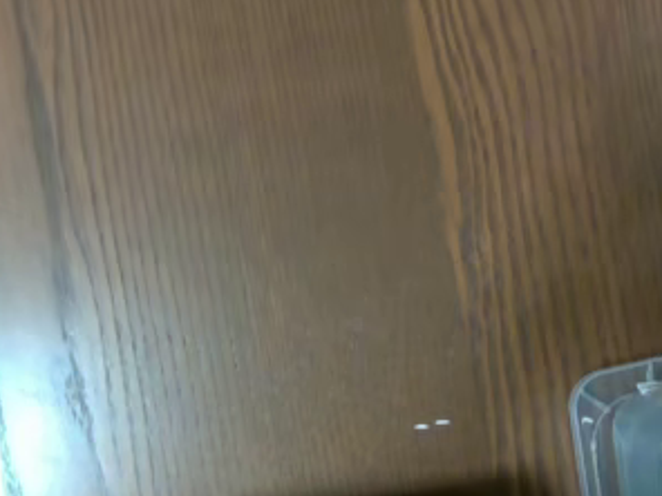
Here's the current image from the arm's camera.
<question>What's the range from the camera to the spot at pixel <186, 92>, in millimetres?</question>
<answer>368 mm</answer>
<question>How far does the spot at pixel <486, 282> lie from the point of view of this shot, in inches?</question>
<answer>14.5 in</answer>
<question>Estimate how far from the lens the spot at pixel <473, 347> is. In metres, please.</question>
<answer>0.366 m</answer>
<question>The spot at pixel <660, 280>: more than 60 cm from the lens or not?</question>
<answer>no</answer>
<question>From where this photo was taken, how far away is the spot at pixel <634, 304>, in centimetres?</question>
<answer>37.3 cm</answer>
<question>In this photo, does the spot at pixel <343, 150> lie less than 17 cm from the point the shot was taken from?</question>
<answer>no</answer>
